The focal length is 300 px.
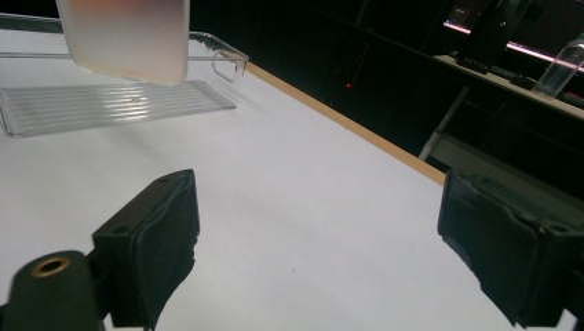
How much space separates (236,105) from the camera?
0.44m

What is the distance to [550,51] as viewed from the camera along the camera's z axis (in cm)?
127.9

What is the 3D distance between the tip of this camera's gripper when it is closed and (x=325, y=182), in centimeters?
23.0

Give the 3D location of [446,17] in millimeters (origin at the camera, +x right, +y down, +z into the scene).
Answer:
(730, -694, 1396)

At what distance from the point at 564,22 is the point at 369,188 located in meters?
1.49

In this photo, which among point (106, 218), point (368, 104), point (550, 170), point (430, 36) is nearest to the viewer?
point (106, 218)

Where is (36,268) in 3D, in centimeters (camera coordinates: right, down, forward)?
(-4.8, 1.9, 5.6)

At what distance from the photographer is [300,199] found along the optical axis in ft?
0.99

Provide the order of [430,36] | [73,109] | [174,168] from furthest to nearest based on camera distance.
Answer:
[430,36], [73,109], [174,168]

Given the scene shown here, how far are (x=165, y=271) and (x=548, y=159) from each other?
197.5cm

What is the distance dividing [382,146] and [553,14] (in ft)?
4.33

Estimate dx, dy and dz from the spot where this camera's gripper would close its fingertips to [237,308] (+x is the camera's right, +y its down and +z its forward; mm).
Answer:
(-43, 85, 79)

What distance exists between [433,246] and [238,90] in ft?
1.03

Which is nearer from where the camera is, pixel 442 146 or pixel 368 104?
pixel 442 146

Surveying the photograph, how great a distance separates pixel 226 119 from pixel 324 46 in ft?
5.20

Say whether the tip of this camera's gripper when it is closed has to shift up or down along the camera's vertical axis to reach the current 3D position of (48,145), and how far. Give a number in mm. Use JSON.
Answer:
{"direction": "up", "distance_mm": 24}

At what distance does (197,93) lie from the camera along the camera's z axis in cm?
42.9

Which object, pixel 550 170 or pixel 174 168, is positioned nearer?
pixel 174 168

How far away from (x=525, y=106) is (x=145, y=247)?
116.2 cm

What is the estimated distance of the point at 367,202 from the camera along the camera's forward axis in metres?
0.33

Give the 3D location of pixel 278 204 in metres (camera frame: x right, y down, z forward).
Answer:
(-0.012, 0.038, 0.286)

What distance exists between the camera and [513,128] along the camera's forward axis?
1.54 metres

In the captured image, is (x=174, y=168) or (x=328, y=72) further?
(x=328, y=72)

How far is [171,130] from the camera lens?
335mm

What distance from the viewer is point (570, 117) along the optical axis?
34.16 inches

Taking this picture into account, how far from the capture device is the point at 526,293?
0.203 feet

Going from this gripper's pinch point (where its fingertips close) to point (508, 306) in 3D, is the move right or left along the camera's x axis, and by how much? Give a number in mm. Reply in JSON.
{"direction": "right", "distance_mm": 41}
